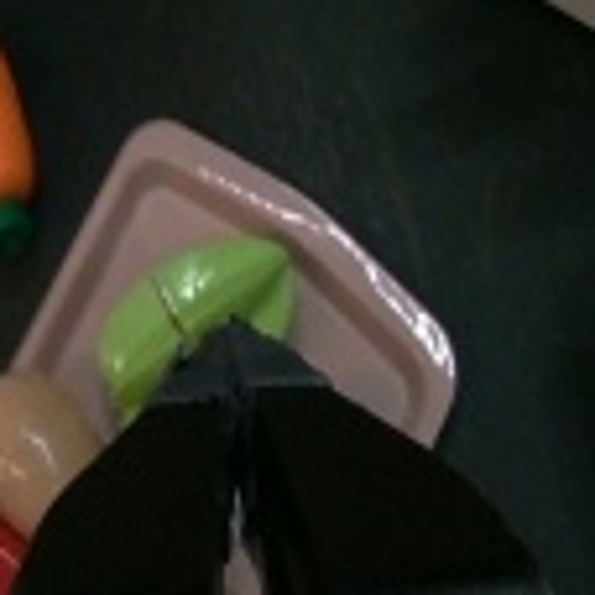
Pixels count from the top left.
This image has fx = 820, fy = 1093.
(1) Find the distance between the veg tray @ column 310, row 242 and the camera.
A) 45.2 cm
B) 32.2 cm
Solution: B
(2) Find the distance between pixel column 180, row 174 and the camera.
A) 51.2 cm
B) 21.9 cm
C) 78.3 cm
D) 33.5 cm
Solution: D
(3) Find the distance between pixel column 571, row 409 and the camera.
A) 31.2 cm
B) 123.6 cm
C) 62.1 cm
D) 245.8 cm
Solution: A
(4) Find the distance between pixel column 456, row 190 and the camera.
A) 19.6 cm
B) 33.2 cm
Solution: B
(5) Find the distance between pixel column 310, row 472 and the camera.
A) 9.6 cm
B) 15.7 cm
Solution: A
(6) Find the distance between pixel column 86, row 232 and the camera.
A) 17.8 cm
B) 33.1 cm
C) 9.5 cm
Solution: B
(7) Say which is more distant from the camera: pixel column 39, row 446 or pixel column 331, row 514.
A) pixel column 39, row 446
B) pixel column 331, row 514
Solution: A
